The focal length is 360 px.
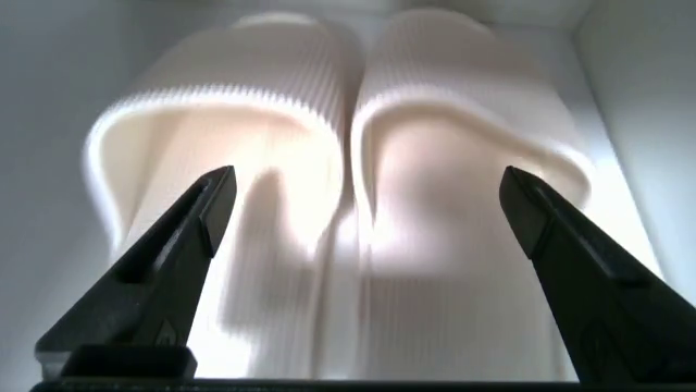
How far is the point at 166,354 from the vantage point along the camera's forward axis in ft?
0.195

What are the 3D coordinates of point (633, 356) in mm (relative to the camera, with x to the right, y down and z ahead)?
(57, 32, 69)

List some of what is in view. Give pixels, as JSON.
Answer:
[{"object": "slippers", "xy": [359, 196]}]

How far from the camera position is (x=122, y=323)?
6.6 centimetres

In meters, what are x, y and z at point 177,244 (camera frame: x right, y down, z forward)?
(-0.040, 0.012, 0.084)

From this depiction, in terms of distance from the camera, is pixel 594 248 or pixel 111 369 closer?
pixel 111 369

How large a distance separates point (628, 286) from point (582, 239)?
14 mm

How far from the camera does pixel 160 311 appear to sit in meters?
0.074

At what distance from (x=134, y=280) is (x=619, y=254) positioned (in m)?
0.110

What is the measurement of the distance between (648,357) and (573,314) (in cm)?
2.1

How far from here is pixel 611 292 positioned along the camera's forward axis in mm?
75

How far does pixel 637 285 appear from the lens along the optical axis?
0.076 meters

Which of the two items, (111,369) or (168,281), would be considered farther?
(168,281)

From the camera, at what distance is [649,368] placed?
0.216ft

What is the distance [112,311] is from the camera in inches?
2.67

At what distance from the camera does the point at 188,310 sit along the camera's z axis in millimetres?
89

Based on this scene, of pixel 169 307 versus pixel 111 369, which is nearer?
pixel 111 369

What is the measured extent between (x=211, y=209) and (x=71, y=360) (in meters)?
0.049
